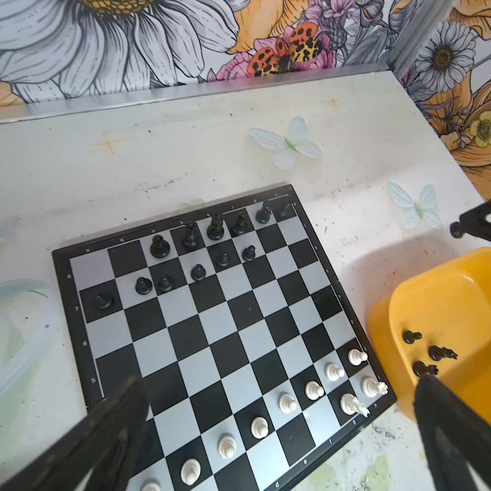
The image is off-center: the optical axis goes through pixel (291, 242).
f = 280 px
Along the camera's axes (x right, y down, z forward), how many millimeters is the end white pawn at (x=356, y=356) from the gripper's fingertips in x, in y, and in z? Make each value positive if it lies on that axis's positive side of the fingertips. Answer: (85, 78, 221)
